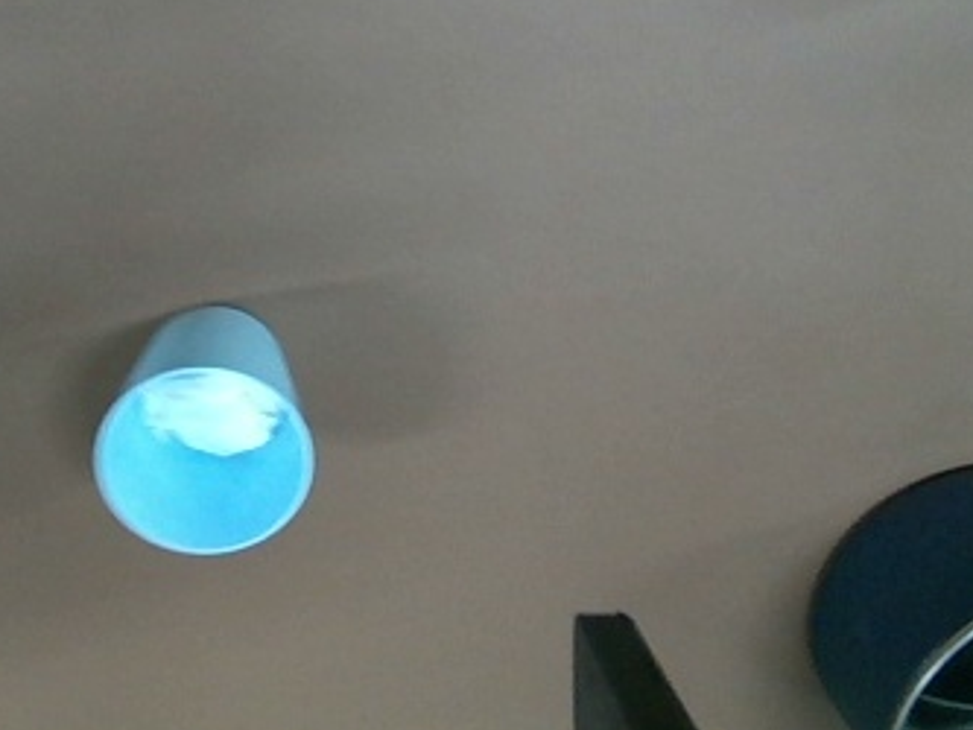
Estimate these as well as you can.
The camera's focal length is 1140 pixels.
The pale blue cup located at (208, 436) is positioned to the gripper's left.
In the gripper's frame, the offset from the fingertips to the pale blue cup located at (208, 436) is 3.2 cm left, 6.4 cm down and 29.7 cm forward.
